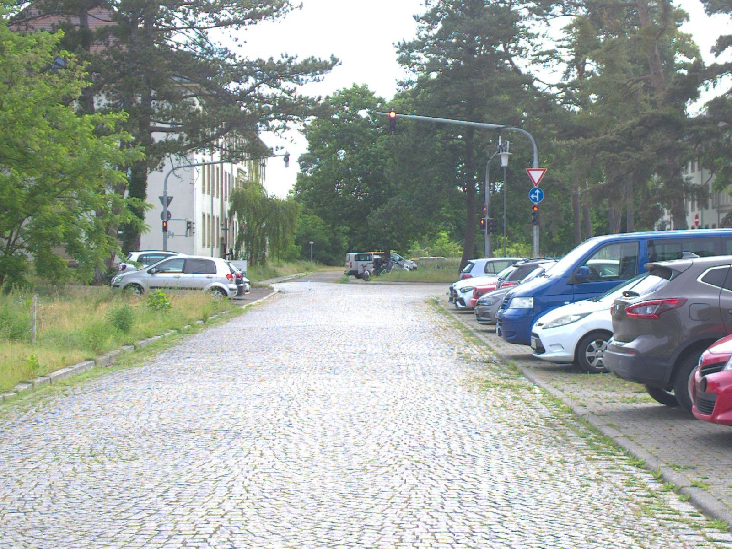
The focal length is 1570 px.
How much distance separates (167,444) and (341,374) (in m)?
7.80

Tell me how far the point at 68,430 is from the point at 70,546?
18.5 feet

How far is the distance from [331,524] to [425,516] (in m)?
0.60

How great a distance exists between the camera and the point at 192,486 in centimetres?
1047

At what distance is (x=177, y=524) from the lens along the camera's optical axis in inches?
349

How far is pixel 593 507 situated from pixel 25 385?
387 inches

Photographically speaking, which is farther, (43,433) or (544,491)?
(43,433)

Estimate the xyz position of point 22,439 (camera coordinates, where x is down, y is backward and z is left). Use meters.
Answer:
(1.38, -13.22, 2.89)

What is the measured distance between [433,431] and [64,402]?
5164mm

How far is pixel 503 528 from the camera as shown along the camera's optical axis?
8919 millimetres

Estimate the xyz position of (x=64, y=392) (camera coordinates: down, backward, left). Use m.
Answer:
(1.37, -18.35, 3.52)

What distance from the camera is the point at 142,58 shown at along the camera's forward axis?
2547 inches

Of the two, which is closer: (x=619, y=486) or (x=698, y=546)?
(x=698, y=546)

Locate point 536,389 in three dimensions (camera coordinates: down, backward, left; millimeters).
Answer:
(1392, -19107, -2080)

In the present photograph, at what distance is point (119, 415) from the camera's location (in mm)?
15203

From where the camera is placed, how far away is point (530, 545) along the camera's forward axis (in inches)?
330

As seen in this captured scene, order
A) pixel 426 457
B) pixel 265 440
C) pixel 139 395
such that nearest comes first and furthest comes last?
pixel 426 457 < pixel 265 440 < pixel 139 395

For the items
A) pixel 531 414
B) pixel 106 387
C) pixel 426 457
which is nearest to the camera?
pixel 426 457

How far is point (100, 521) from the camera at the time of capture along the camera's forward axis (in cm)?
910

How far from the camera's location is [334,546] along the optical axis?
27.4 feet

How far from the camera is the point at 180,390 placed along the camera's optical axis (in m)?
17.9

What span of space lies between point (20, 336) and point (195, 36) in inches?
1873
